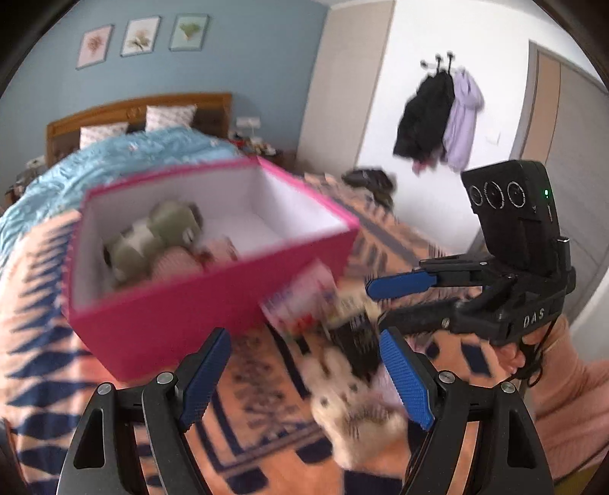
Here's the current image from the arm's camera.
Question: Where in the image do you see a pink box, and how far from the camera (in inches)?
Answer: (190, 324), 6.3 inches

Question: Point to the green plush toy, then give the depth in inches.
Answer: (167, 228), 8.7 inches

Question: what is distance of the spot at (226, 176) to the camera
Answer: Roughly 13.4 inches.

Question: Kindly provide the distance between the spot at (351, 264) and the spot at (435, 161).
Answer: Roughly 55.2 inches.

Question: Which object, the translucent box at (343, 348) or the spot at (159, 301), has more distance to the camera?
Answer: I can't answer that: there isn't a translucent box in the photo.

